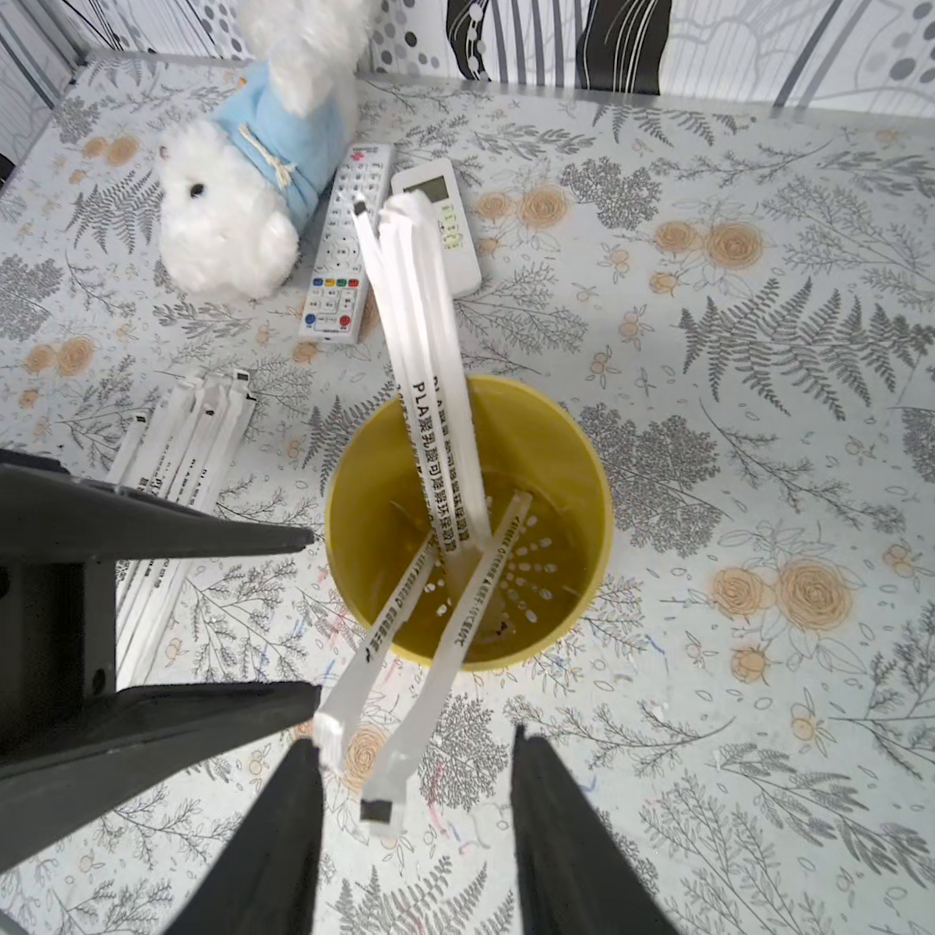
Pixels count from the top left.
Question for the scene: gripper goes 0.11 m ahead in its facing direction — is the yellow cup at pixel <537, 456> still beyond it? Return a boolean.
true
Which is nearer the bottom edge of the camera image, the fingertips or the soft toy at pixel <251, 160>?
the fingertips
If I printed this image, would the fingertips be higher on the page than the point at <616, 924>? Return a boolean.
true
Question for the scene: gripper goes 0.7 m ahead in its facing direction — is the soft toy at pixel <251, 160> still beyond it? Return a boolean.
false
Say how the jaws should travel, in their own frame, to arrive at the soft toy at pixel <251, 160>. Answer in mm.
131 to the left; 105 up; 389 forward
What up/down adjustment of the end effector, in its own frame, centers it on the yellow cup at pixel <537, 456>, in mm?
23 down
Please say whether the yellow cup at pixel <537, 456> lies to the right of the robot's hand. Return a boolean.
true
